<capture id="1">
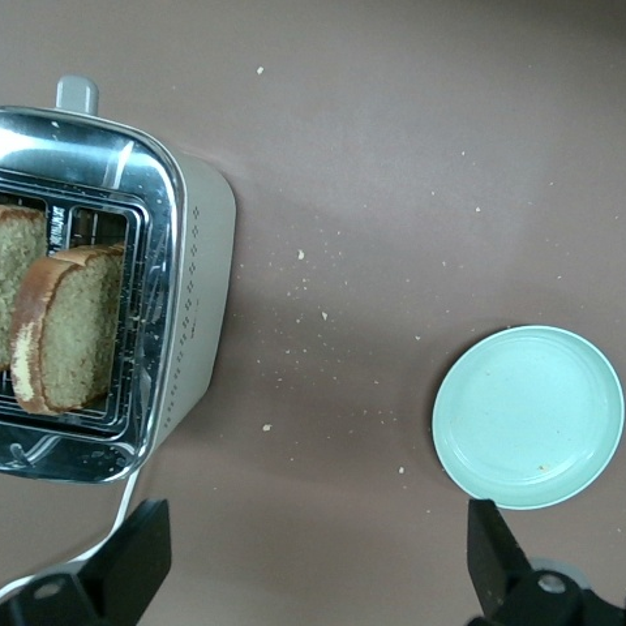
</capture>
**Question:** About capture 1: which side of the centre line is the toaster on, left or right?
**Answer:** Left.

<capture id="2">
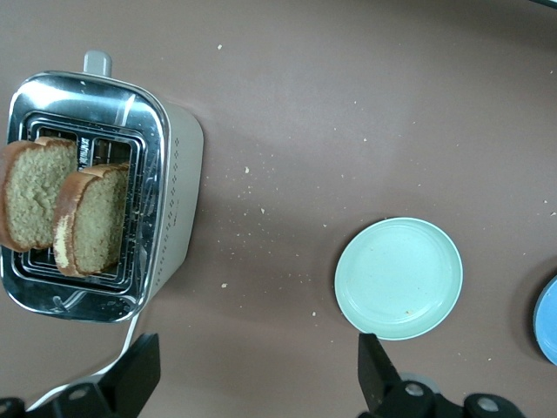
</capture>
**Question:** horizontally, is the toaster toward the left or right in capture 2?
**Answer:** Left.

